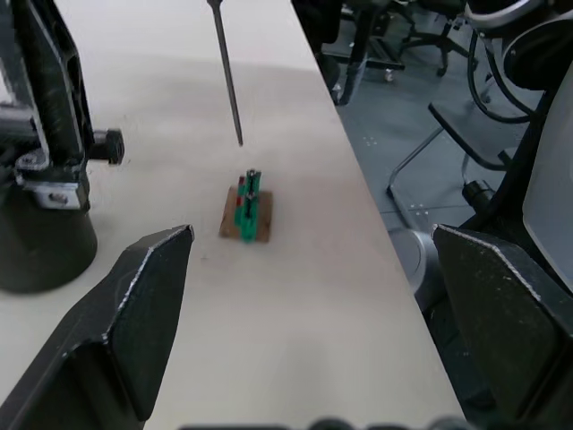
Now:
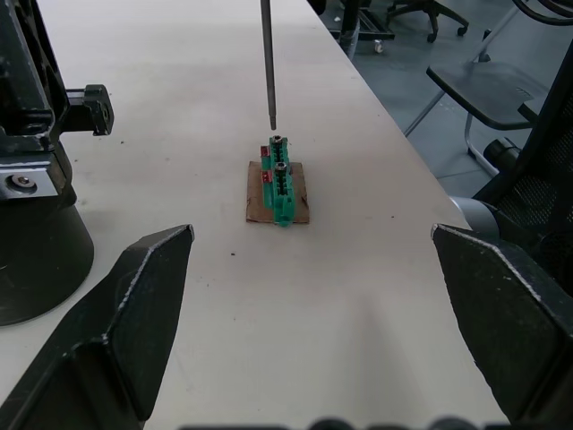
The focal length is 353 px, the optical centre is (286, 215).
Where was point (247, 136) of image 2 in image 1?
[232, 165]
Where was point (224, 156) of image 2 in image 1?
[210, 180]
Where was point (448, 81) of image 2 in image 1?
[447, 118]
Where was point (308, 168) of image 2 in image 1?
[277, 197]
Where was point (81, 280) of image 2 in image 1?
[84, 269]
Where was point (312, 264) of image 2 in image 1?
[264, 275]
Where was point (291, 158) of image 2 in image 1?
[262, 188]
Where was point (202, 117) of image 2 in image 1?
[198, 145]
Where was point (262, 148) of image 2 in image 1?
[240, 178]
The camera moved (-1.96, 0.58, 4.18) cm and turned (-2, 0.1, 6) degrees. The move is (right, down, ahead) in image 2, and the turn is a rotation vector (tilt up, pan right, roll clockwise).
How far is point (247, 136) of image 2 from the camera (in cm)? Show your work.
Same point in image 1: (232, 165)
Lens distortion: small
With the camera's turn undone = (232, 165) rotated by (2, -0.1, -6) degrees = (225, 158)
Parallax in x = 225 − 247 = -22 px
Pixels from centre = 225 − 286 = -61 px
Depth = (focal length × move right − pixels from centre × move ahead) ÷ parallax = (353 × (-1.96) − (-61) × 4.18) ÷ (-22) = (-691.88 − (-254.98)) ÷ (-22) = -436.9 ÷ (-22) = 19.9 cm
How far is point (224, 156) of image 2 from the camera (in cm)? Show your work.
Same point in image 1: (210, 180)
Lens distortion: small
With the camera's turn undone = (210, 180) rotated by (2, -0.1, -6) degrees = (205, 176)
Parallax in y = 176 − 156 = 20 px
Pixels from centre = 176 − 215 = -39 px
Depth = (focal length × move down − pixels from centre × move ahead) ÷ parallax = (353 × 0.58 − (-39) × 4.18) ÷ 20 = (204.74 − (-163.02)) ÷ 20 = 367.76 ÷ 20 = 18.4 cm
